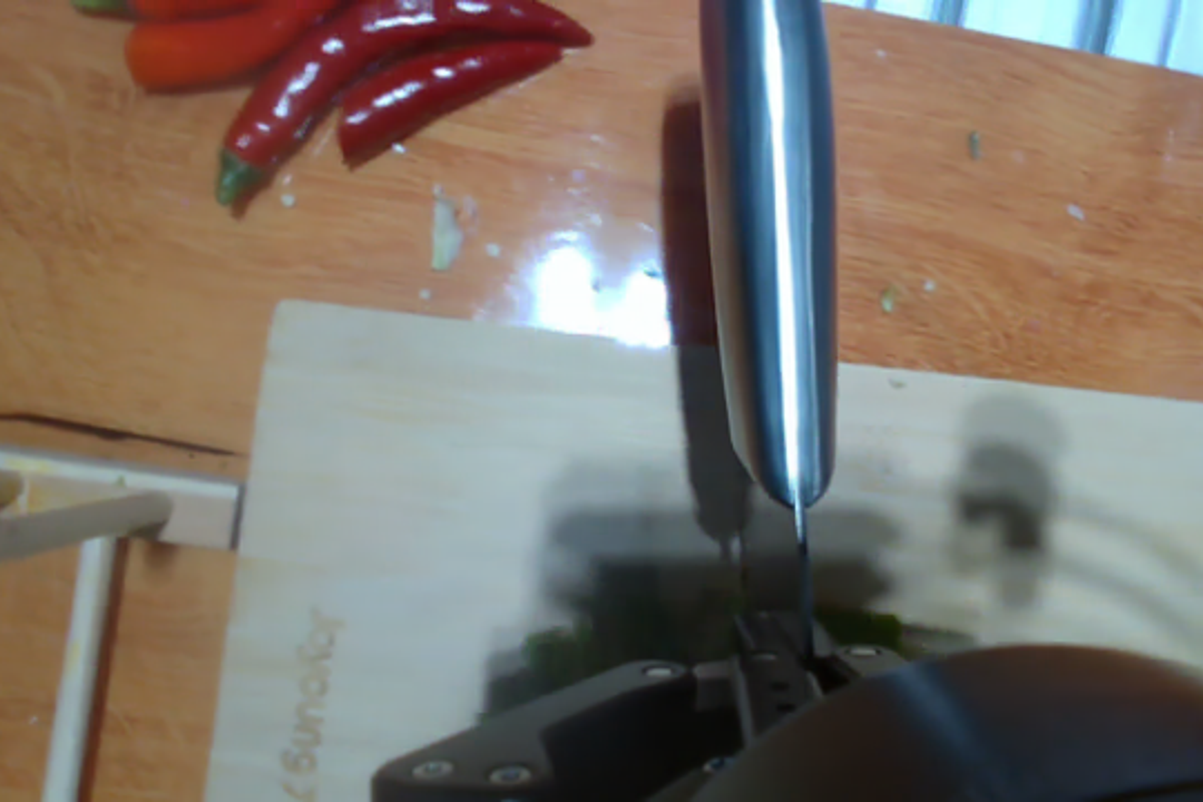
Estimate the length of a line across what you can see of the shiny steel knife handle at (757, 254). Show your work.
Physical size ≈ 2.1 cm
Opposite edges: (713, 257), (833, 250)
Apparent size = √((833 - 713)² + (257 - 250)²) = 120 px
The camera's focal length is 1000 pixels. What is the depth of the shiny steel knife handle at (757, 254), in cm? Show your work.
Depth = focal length · physical size / apparent size = 1000 · 2.1 / 120 = 17.5 cm
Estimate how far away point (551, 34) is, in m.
0.30
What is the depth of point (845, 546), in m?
0.28
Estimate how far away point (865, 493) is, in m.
0.29
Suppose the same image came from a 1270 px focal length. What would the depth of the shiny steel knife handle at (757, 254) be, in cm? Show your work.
Depth = focal length · physical size / apparent size = 1270 · 2.1 / 120 = 22.2 cm
